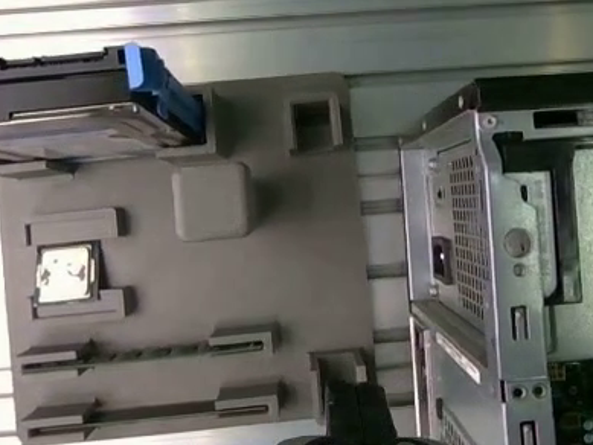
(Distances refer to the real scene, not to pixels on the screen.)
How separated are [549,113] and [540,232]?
4.2cm

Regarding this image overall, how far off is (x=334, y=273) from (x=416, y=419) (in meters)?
0.099

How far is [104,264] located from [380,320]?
17.1cm

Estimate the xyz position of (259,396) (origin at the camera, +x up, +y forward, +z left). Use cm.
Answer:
(-9.8, 35.0, 2.0)

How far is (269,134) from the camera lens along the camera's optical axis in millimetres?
365

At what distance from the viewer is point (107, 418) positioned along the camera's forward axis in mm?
369

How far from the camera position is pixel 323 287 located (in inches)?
14.54

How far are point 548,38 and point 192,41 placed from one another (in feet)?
0.738

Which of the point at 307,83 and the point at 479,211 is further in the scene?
the point at 307,83

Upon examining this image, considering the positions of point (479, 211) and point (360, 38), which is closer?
point (479, 211)

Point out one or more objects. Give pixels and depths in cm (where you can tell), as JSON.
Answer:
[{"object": "computer case", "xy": [473, 261]}, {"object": "disk", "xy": [32, 99], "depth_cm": 22.0}, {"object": "grey fixture plate", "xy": [291, 261], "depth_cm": 36.9}]

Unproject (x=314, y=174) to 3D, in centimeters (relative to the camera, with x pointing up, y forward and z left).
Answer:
(3.0, 36.7, -1.1)

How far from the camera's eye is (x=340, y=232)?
369 mm

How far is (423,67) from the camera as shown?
370 mm

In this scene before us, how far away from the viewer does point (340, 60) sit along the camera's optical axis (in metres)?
0.371

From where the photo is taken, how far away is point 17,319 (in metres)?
0.372

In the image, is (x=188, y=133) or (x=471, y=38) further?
(x=471, y=38)

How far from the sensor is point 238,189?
9.00 inches
